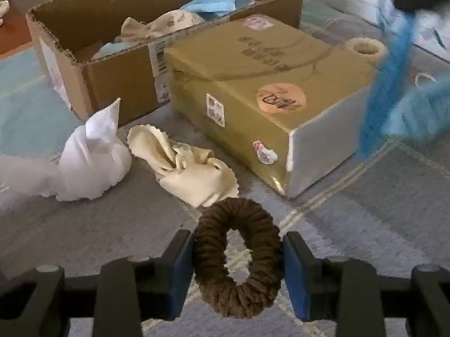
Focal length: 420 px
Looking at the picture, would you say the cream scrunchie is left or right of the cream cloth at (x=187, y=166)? Right
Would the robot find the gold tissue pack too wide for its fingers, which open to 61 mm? Yes
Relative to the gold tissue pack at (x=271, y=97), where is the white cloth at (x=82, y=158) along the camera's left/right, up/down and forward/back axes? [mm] 117 mm to the left, 36 mm down and 7 mm forward
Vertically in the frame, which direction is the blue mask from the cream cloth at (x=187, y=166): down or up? Up
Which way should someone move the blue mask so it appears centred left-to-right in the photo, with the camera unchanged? Left
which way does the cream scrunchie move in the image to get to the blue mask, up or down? Down
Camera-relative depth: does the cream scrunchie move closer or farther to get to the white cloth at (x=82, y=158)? Closer
